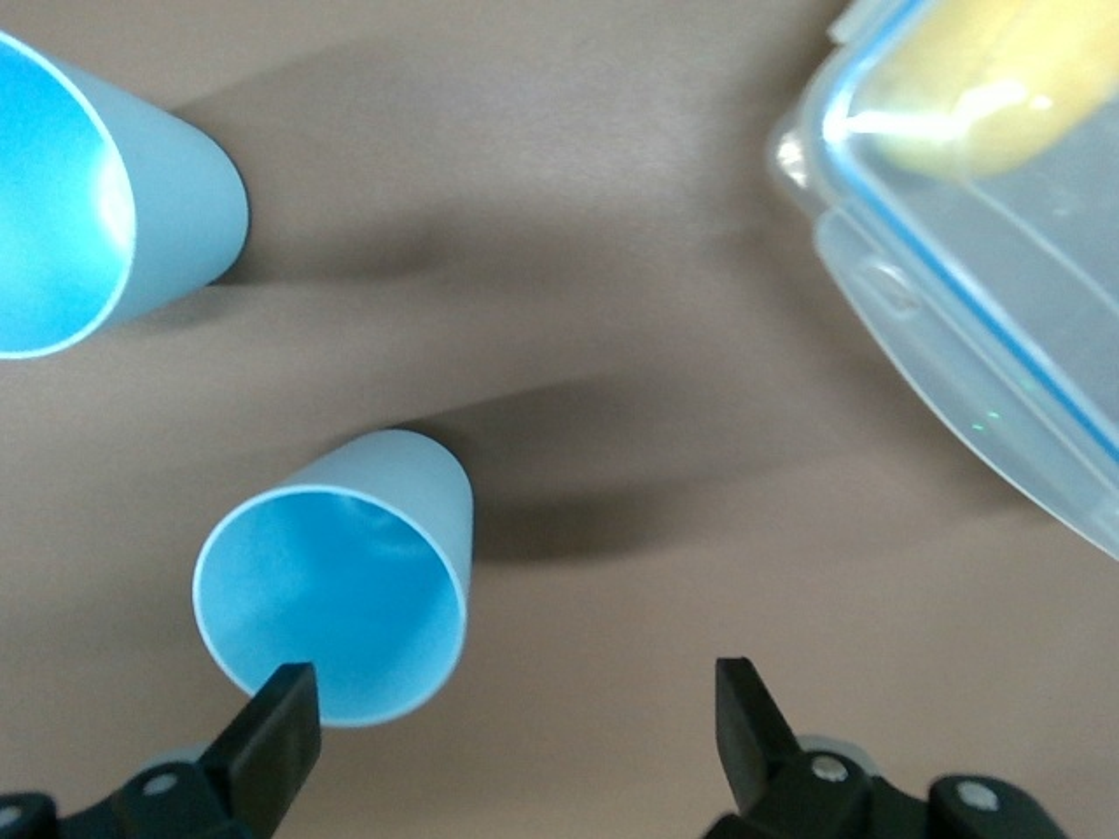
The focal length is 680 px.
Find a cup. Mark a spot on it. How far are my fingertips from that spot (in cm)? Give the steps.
Where the fingertips would meet: at (519, 668), depth ≈ 16.4 cm
Cup: at (336, 572), depth ≈ 25.4 cm
Forward = object depth - fingertip depth = 25.4 - 16.4 = 9.0 cm
Right of the fingertips ≈ -7.5 cm
Down from the fingertips ≈ -0.3 cm
Straight-line distance = √(forward² + right² + down²) = √(9.0² + (-7.5)² + (-0.3)²) = 11.7 cm
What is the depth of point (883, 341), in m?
0.21
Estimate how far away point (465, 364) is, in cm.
25.2
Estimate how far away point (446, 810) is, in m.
0.31
